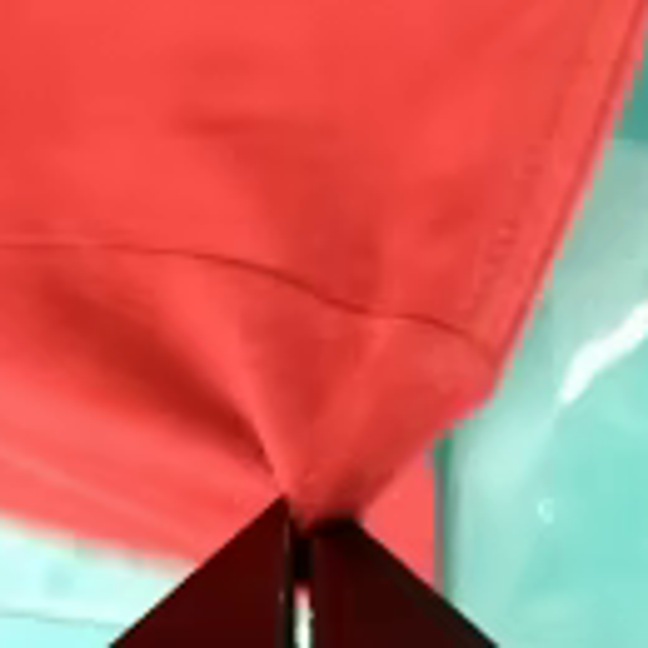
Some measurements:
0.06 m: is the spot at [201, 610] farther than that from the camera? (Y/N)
Y

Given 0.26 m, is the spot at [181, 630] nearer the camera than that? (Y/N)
Y

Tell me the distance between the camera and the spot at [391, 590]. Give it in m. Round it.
0.13 m

